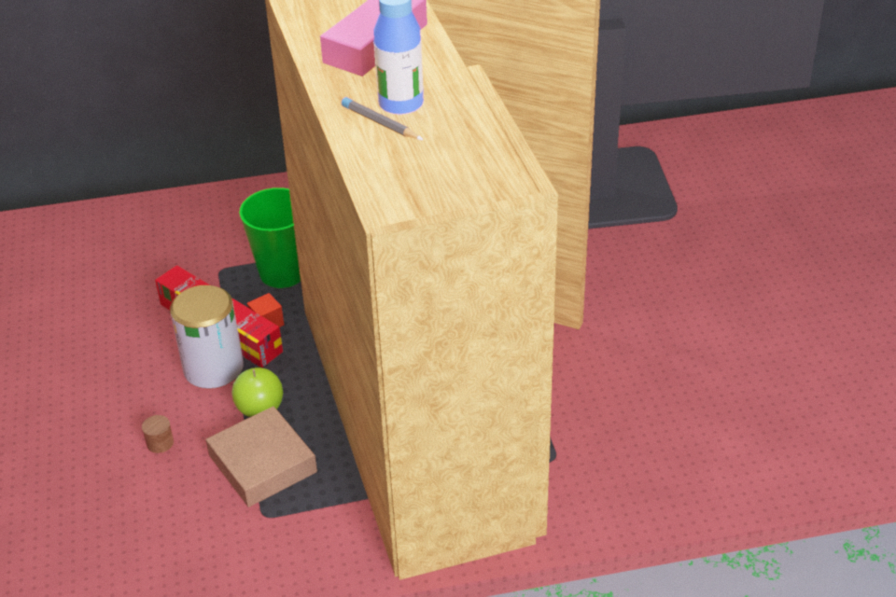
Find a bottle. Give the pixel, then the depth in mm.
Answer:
[398, 58], 1258 mm

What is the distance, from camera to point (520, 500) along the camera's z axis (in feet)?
4.76

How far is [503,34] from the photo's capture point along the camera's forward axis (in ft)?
4.99

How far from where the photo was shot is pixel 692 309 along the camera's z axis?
5.854 ft

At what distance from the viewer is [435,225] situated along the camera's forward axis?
117.7 cm

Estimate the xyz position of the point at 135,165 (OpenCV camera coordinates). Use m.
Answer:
(-0.468, -0.199, 2.085)

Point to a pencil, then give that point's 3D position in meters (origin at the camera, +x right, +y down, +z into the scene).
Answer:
(378, 118), at (-0.064, -0.165, 1.280)

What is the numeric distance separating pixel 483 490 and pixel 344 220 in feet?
1.09

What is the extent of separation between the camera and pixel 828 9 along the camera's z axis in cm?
215.0

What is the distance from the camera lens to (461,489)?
4.633ft

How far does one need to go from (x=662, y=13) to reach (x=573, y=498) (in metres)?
0.65

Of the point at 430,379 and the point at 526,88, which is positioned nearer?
the point at 430,379

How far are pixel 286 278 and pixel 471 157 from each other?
63.1 centimetres

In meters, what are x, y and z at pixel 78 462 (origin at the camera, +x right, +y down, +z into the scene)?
(-0.429, 0.190, 1.616)

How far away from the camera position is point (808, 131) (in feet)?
6.79

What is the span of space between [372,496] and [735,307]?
563mm

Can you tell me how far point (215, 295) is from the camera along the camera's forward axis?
65.39 inches

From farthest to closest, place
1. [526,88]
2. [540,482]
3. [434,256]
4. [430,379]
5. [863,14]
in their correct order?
[863,14] > [526,88] > [540,482] > [430,379] > [434,256]

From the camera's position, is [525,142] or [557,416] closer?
[525,142]
